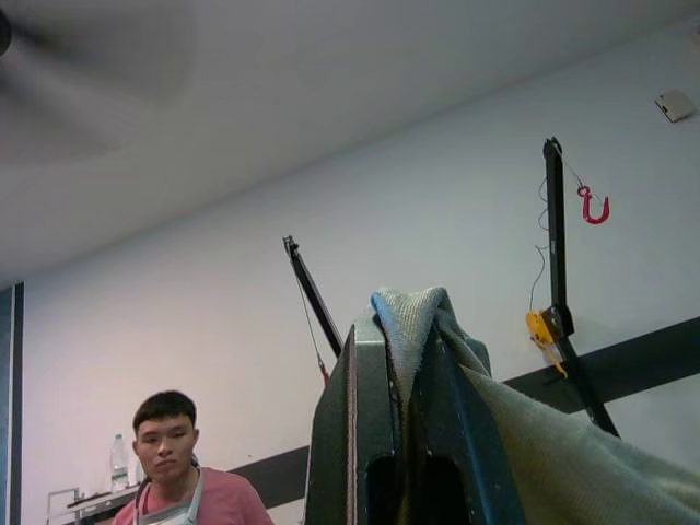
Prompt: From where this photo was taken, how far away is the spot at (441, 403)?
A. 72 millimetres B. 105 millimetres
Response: A

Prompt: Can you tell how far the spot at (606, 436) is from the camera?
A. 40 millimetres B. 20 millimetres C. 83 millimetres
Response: C

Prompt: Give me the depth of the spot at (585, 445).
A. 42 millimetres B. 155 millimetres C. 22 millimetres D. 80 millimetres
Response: D

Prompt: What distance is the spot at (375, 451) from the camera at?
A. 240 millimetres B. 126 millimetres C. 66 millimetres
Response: C

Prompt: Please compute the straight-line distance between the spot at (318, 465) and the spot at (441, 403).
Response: 22 millimetres.

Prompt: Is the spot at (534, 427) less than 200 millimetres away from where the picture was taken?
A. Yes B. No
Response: A

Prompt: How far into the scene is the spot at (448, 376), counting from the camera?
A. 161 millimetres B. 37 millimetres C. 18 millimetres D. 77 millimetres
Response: D

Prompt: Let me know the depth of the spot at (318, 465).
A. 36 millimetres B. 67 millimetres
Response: B

